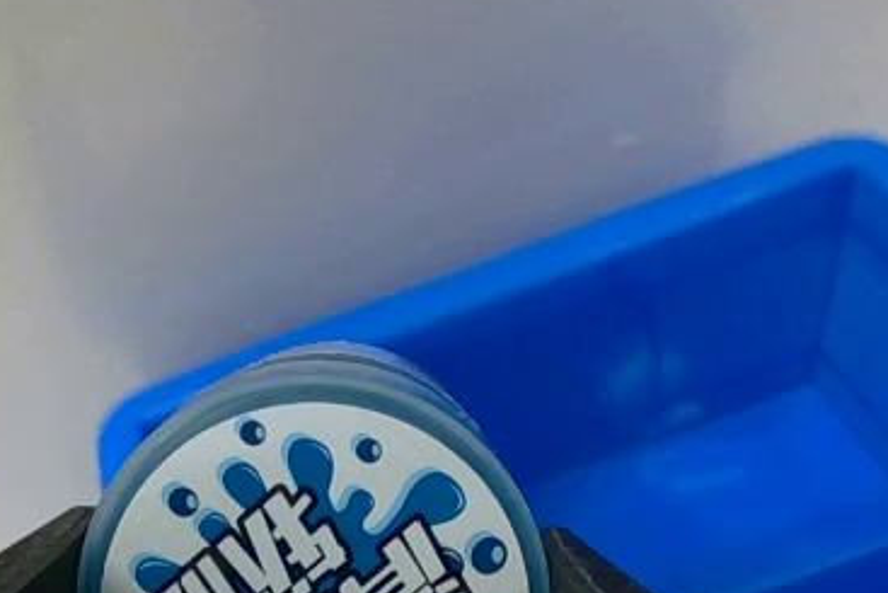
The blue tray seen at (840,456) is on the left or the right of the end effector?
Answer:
Right.
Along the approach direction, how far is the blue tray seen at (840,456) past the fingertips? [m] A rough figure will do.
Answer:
0.08 m.
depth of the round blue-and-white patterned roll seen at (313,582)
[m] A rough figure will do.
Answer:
0.12 m.
